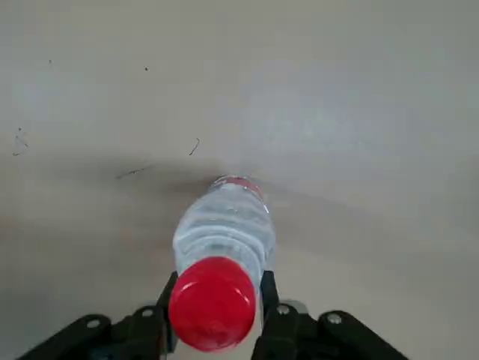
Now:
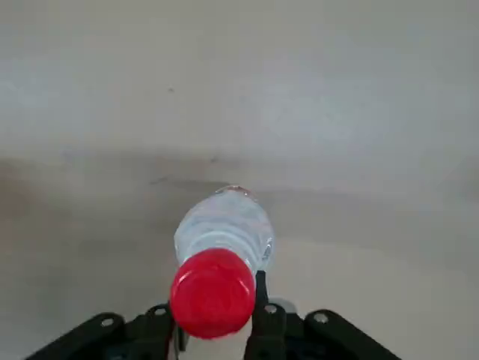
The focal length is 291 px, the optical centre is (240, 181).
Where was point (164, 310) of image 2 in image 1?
on the gripper
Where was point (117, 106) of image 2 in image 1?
[73, 83]
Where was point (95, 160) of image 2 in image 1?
[44, 147]
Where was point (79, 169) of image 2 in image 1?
[24, 156]
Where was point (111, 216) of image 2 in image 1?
[61, 214]
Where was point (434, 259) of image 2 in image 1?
[436, 277]
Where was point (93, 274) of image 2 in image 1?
[35, 284]
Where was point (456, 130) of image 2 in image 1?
[465, 129]
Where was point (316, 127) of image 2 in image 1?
[306, 118]
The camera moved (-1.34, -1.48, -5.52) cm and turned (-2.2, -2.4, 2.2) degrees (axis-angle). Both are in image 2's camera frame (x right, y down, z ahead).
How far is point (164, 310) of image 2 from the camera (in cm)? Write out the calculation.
In image 1: it moves with the camera, so can't triangulate
Estimated depth ≈ 11.5 cm
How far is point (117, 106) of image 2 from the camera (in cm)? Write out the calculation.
In image 1: (73, 83)
Lens distortion: small
Without the rotation = (73, 83) rotated by (2.2, 2.4, -2.2) degrees = (83, 79)
Shift in x = 83 - 117 = -34 px
Pixels from centre = 83 - 240 = -157 px
Depth = (focal length × move right - pixels from centre × move ahead) / shift = (291 × (-1.34) - (-157) × (-5.52)) / (-34) = (-389.94 - 866.64) / (-34) = -1256.58 / (-34) = 37.0 cm
